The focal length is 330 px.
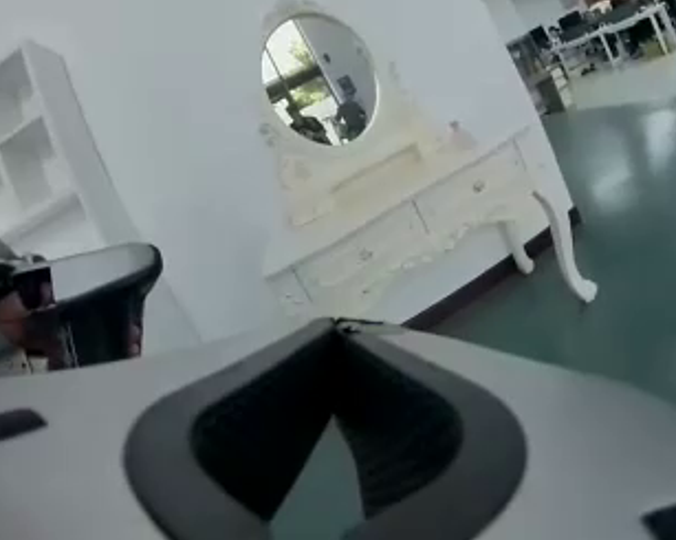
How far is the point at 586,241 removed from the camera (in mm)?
1424

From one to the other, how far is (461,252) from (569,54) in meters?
5.879

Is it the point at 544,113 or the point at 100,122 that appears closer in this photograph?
the point at 100,122

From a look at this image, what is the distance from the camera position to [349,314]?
0.995 metres

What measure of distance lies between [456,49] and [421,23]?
20.1 cm

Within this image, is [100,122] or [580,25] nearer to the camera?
[100,122]

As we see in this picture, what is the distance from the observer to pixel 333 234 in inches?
36.96

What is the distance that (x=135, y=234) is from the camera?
1.189 m

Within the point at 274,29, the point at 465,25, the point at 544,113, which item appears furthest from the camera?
the point at 544,113

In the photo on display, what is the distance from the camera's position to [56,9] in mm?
837

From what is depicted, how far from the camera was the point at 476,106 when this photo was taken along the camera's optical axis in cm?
127.5

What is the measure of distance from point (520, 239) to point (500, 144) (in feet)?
2.180

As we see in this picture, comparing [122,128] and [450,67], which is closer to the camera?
[122,128]

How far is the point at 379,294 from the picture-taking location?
39.26 inches

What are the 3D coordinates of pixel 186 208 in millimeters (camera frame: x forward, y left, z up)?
(1204, 587, 211)

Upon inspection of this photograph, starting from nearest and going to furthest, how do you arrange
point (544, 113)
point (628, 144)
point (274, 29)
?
point (274, 29)
point (628, 144)
point (544, 113)

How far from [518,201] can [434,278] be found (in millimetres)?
585

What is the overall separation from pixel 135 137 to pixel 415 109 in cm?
113.6

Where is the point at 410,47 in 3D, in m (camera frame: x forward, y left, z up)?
(1.143, -0.317, 0.902)

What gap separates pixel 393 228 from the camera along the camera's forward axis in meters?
0.954

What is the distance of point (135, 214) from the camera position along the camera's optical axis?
3.876 feet

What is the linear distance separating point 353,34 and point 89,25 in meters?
1.130

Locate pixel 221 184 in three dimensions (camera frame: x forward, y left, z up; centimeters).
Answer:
(119.7, 44.9, 30.9)
